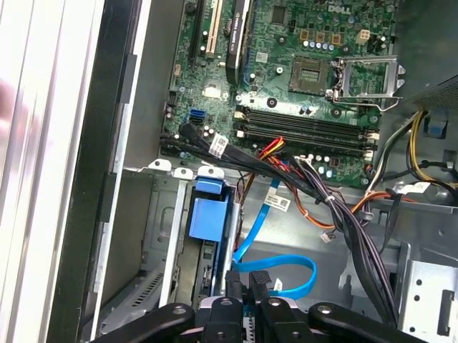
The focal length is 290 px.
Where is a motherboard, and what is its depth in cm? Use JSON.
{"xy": [299, 71], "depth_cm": 32.8}
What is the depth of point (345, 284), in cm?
27.9
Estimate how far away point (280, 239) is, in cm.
34.1
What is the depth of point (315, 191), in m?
0.27
